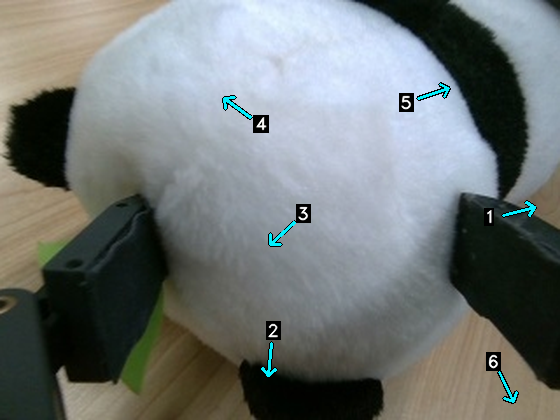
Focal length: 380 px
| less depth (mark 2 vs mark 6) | mark 2 |
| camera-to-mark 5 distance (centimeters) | 10.3 |
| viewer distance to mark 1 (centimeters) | 28.0 |
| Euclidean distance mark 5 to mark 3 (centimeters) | 6.5 |
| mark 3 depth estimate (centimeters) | 8.8 |
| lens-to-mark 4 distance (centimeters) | 9.1 |
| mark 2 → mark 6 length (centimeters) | 14.2 |
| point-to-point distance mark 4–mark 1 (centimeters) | 27.5 |
